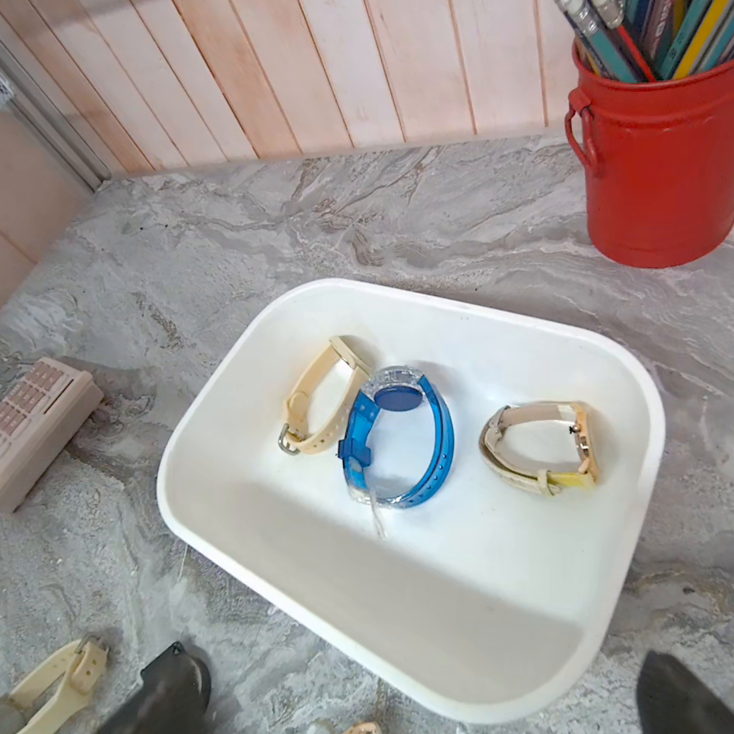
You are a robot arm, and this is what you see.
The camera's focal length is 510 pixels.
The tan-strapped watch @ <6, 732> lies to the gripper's left.
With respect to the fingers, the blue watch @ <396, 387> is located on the left.
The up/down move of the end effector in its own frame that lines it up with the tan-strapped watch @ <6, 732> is 204 mm down.
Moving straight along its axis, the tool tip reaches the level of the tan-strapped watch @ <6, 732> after 116 mm.
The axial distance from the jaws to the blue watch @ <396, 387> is 215 mm.
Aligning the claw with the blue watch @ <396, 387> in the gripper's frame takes 20 mm left and 45 mm down.
